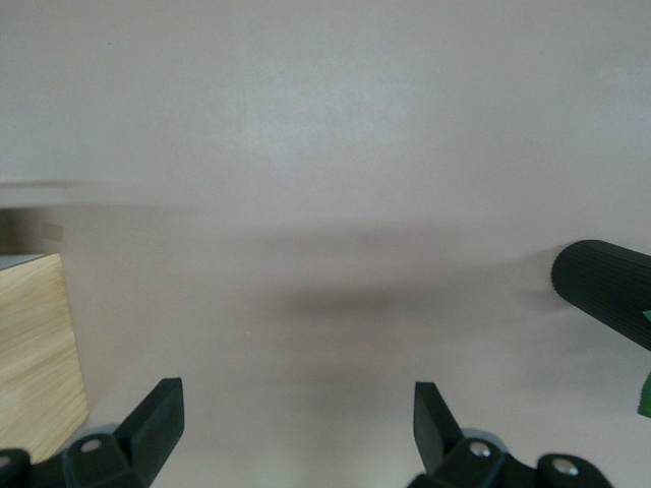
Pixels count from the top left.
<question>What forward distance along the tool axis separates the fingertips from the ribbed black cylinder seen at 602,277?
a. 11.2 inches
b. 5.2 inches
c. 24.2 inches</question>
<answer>a</answer>
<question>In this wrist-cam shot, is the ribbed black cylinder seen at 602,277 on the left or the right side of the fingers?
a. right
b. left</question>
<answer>a</answer>
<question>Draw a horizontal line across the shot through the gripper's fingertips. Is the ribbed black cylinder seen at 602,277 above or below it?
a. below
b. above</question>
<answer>b</answer>
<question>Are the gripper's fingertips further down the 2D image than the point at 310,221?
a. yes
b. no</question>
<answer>a</answer>
